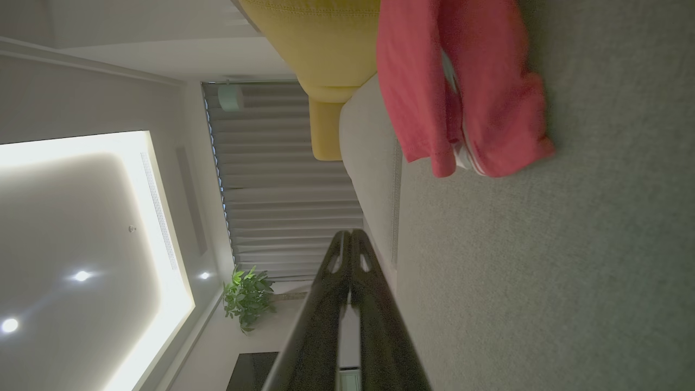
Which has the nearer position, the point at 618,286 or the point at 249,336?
the point at 618,286

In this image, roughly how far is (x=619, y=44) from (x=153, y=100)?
376.9cm

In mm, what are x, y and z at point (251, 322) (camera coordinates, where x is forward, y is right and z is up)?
(3597, -1304, -1416)

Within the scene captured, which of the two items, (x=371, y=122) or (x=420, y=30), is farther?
(x=371, y=122)

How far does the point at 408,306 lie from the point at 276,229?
12.882ft

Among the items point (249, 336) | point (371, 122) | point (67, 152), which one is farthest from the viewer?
point (249, 336)

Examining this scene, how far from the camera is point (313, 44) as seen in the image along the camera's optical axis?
1.991 ft

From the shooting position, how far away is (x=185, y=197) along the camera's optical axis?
11.173 ft

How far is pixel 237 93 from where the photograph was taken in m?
3.246

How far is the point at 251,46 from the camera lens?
1.805m

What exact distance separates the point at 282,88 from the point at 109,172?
2.190 m

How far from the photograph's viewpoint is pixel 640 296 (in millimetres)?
99

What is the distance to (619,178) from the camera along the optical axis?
0.104 meters

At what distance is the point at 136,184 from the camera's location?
8.252 feet

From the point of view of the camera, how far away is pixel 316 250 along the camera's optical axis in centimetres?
426.9

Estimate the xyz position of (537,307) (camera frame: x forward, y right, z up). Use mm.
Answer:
(147, 106, -50)

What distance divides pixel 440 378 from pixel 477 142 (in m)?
0.242

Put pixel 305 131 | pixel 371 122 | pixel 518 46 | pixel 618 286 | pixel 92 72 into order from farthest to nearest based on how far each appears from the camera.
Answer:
pixel 305 131 → pixel 92 72 → pixel 371 122 → pixel 518 46 → pixel 618 286

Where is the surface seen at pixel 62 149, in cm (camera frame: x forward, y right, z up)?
(183.0, -205.3, 49.3)

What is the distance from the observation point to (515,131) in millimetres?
137

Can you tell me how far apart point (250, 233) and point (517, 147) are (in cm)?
428.7

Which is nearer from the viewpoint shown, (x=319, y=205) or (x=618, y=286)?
(x=618, y=286)

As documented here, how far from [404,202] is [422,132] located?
0.554 ft
